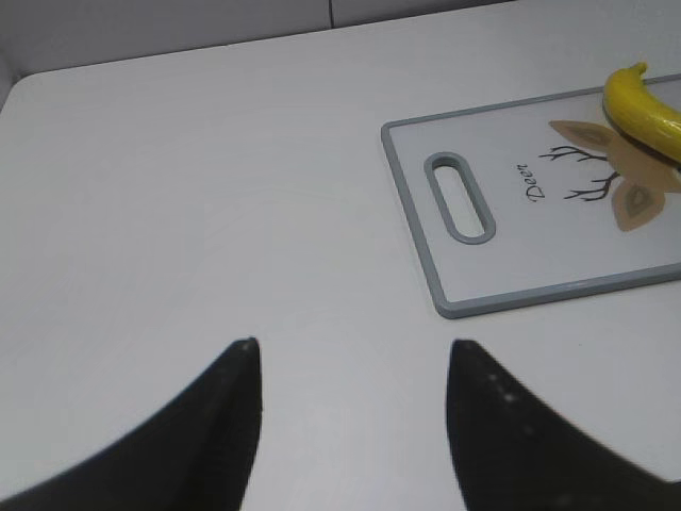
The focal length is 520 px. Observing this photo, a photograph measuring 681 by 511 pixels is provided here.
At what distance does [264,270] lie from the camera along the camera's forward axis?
42.6 centimetres

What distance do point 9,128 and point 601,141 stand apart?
61.1cm

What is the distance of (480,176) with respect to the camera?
466 millimetres

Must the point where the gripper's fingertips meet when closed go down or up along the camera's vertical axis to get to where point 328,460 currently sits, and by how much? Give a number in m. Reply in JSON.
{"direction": "down", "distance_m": 0.106}

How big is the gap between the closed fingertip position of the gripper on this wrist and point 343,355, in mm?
258

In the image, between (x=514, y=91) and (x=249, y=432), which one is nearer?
(x=249, y=432)

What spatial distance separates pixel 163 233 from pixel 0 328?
0.141 meters

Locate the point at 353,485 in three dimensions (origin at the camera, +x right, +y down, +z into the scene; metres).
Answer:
(0.006, 0.149, 0.318)

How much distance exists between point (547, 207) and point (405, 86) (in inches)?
8.57

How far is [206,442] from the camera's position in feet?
0.269

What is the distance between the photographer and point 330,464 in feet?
1.071

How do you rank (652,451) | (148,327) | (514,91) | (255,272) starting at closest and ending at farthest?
1. (652,451)
2. (148,327)
3. (255,272)
4. (514,91)

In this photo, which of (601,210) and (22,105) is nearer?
(601,210)

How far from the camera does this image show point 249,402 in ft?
0.351

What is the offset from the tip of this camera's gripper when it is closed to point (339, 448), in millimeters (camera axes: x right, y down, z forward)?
(-4, 100, 212)

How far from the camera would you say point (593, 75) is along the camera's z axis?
556mm

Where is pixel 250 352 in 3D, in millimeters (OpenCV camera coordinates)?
(-19, 24, 109)

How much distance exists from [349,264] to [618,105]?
28.6 centimetres

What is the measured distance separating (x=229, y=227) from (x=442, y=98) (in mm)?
263

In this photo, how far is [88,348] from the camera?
392 mm

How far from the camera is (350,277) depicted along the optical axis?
1.362ft

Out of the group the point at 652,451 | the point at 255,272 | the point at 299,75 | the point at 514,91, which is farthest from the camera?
the point at 299,75

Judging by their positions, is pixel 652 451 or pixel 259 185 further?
pixel 259 185

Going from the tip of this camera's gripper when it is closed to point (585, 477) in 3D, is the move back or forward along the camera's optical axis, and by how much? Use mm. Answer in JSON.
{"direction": "back", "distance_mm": 53}

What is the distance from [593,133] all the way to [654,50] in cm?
17.4

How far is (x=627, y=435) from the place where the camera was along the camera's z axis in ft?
1.063

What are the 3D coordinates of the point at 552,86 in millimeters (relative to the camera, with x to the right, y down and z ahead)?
(218, -159, 548)
